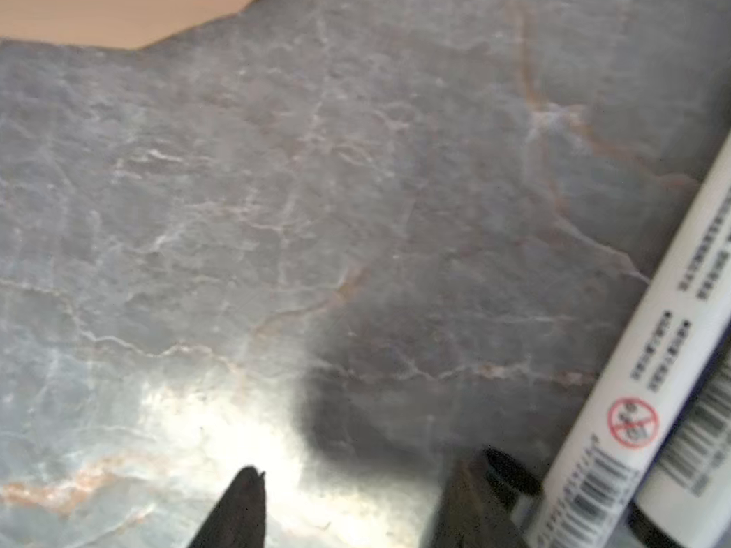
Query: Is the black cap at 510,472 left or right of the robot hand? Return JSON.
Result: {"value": "right"}
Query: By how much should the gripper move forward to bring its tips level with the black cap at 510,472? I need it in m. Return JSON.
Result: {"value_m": 0.009}
